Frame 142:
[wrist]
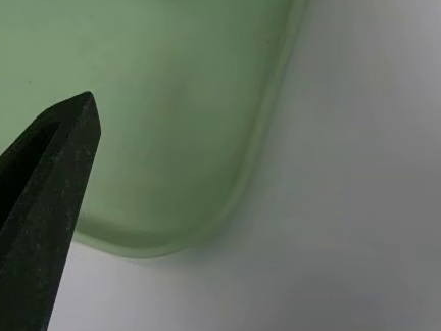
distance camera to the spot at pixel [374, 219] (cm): 19.6
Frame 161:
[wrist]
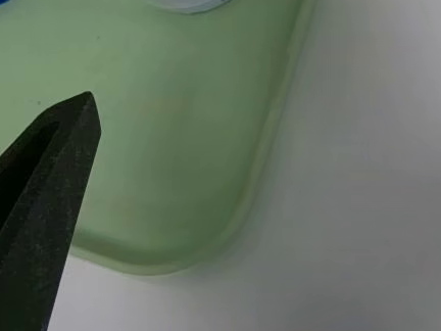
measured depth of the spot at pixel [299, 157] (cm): 21.0
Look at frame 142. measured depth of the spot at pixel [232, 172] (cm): 20.8
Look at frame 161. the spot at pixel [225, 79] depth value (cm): 22.0
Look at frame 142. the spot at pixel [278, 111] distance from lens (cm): 20.9
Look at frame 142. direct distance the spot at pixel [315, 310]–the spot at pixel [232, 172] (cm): 4.9
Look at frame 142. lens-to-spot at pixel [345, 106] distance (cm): 20.3
